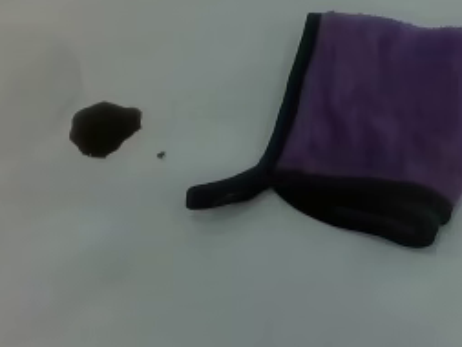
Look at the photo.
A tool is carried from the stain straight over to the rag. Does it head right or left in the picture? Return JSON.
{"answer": "right"}
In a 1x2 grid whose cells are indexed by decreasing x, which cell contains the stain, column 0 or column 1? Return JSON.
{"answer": "column 1"}
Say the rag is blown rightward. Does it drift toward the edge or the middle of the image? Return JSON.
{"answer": "the edge"}
